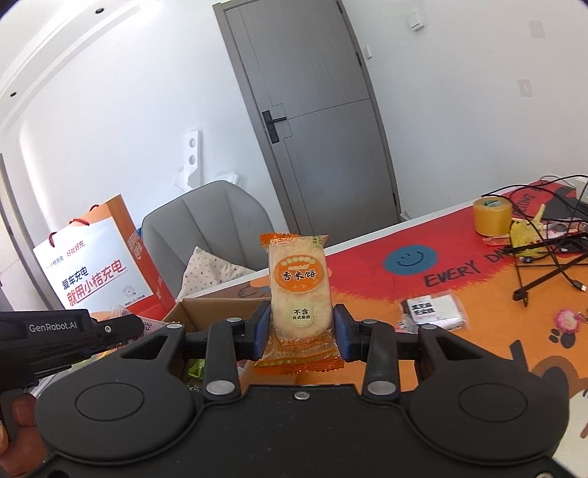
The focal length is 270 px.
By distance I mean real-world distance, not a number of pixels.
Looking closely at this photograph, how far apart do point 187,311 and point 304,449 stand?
1.149 ft

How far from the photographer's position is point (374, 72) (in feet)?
5.064

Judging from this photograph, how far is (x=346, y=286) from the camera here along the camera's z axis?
44.4 cm

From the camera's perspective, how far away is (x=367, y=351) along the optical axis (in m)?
0.092

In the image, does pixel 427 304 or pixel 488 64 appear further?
pixel 488 64

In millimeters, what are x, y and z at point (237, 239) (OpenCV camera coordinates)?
(-238, -12, 1007)

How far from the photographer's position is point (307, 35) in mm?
1523

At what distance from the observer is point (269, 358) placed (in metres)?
0.121

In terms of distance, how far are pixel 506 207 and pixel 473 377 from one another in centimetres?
47.2

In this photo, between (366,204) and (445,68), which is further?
(366,204)

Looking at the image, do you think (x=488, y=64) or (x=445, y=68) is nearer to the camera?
(x=488, y=64)

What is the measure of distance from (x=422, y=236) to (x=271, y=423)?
1.705 feet

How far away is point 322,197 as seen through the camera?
6.599 feet

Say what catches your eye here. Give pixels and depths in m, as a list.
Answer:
- box (205,311): 0.335 m
- grey chair (205,228): 0.969 m
- tape roll (491,216): 0.401 m
- small black-white packet (434,309): 0.295 m
- orange rice cracker packet (300,294): 0.133 m

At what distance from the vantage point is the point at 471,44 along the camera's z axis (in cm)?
62.6

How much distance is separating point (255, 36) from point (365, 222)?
163.6 cm

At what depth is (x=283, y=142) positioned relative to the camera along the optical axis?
1.824 meters

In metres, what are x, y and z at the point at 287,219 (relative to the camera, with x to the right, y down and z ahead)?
(-0.107, -0.172, 2.044)
